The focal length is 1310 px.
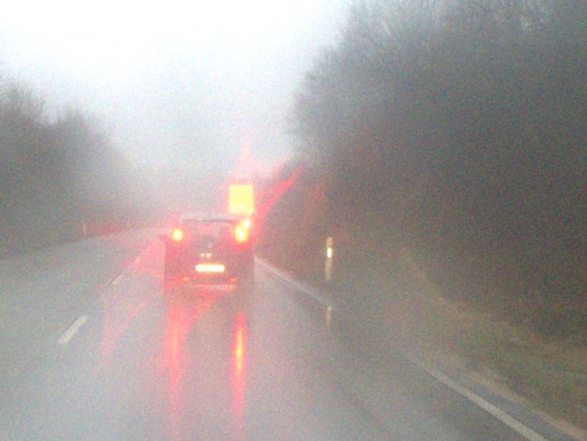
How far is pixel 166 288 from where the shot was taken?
2290 cm

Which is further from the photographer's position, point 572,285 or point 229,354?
point 572,285

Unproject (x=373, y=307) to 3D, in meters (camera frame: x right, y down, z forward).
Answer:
(1.25, 1.30, 20.71)

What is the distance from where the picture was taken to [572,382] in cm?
1186

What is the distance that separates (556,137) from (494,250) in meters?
13.6

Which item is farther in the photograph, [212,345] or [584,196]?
[584,196]

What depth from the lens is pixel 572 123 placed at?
26.0m

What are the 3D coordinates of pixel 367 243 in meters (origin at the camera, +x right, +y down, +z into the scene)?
(1.63, 0.47, 29.30)

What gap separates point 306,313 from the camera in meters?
29.1

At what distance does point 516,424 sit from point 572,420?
0.61 m

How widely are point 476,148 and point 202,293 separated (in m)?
20.7

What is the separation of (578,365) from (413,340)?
9.71 feet

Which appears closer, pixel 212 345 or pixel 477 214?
pixel 212 345

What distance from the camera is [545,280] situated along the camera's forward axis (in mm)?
25774

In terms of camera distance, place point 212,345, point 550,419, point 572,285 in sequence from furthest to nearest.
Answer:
point 572,285 > point 212,345 > point 550,419

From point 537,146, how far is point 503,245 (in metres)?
13.7

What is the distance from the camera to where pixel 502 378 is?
41.1 ft

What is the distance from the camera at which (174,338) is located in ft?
74.5

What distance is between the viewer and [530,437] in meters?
9.45

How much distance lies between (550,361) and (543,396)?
2332 millimetres

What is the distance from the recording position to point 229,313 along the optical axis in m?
23.1

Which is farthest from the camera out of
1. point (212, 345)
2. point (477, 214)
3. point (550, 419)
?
point (477, 214)

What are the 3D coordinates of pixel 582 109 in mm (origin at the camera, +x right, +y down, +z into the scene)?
(5640, -2072, 26005)
